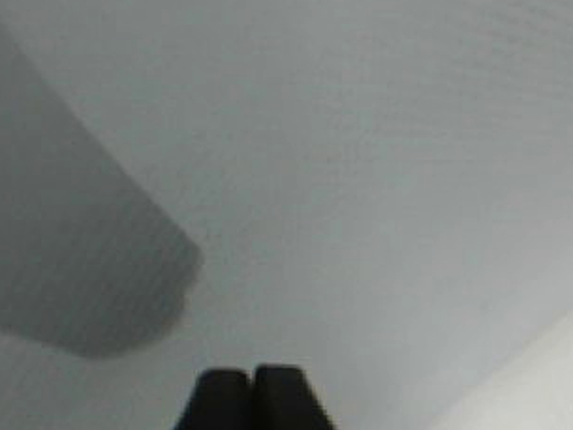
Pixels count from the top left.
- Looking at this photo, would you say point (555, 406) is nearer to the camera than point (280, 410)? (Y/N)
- N.
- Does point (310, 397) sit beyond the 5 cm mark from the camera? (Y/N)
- Y.
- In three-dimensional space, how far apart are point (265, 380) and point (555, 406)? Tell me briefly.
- About 21.7 cm apart.
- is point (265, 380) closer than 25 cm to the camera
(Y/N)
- Y.
